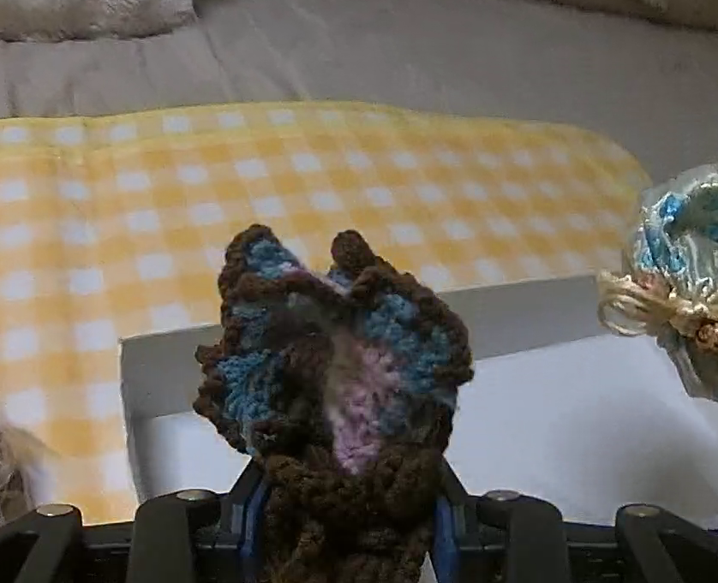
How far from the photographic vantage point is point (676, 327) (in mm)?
160

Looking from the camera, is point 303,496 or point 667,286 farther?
point 667,286

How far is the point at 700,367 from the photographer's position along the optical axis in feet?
0.541

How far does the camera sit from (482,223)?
435 mm

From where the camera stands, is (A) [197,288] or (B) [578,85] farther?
(B) [578,85]

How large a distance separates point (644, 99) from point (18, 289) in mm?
724

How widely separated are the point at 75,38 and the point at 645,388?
55.5 centimetres

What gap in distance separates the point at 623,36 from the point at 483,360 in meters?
0.826

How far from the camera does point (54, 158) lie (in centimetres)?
37.8

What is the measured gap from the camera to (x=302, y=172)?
425mm

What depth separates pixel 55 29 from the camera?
1.674 ft

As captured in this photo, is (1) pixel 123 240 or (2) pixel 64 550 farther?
(1) pixel 123 240

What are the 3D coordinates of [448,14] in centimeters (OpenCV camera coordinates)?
(11.7, -36.3, 77.3)

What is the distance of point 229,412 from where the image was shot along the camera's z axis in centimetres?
11.6

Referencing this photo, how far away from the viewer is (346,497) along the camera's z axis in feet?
0.362

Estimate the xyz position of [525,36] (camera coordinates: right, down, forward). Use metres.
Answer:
(0.220, -0.340, 0.779)

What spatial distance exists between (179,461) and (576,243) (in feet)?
1.069

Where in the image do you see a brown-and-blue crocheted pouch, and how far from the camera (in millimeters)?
[339,380], 115 millimeters
